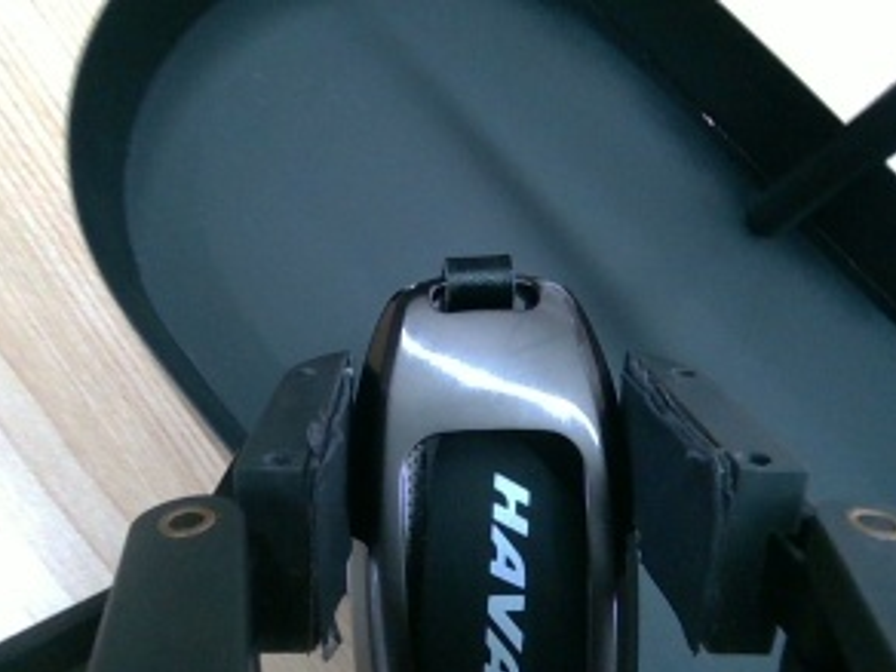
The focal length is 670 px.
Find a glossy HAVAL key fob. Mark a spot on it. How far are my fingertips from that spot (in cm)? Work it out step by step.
Where the fingertips would meet: pixel (484, 406), depth ≈ 11.2 cm
Glossy HAVAL key fob: pixel (492, 572), depth ≈ 8.5 cm
Forward = object depth - fingertip depth = 8.5 - 11.2 = -2.7 cm
Right of the fingertips ≈ -0.1 cm
Down from the fingertips ≈ 2.0 cm
Total distance = √(forward² + right² + down²) = √((-2.7)² + (-0.1)² + 2.0²) = 3.4 cm
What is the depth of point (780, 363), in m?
0.173
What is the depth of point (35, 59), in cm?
18.4
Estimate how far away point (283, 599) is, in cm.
7.3
